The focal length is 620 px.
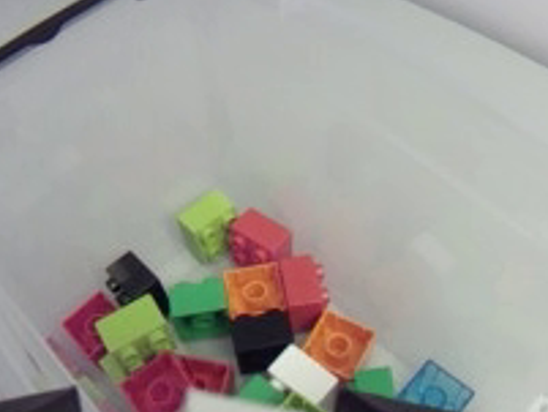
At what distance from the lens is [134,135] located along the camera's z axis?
0.319 metres

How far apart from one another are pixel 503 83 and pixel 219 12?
281 mm

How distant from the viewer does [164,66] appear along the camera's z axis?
0.308 m

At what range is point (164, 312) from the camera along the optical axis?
0.346 m

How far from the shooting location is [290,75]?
0.284 m

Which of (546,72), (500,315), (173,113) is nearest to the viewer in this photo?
(500,315)

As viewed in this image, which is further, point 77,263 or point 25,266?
point 77,263

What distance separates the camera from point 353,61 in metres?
0.250

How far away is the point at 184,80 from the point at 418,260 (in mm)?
151

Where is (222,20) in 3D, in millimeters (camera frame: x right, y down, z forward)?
(-24, -92, 297)

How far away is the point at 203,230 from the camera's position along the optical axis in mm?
363

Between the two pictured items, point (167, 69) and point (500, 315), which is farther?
point (167, 69)

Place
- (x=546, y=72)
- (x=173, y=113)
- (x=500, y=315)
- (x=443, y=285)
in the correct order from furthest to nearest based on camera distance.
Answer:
(x=546, y=72) > (x=173, y=113) > (x=443, y=285) > (x=500, y=315)

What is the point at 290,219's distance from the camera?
0.350 m

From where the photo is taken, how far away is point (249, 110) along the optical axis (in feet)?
1.054

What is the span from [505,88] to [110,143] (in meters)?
0.323

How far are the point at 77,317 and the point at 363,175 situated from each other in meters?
0.182

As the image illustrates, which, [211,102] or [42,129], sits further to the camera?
[211,102]

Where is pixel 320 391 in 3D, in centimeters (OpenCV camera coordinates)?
(2.4, 9.2, 29.8)

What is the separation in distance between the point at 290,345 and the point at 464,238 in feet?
0.365

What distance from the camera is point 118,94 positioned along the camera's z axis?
29.8cm

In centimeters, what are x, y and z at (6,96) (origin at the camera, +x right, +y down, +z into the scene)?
(-11.8, -5.0, 25.5)

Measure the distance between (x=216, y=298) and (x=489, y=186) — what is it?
17.0cm
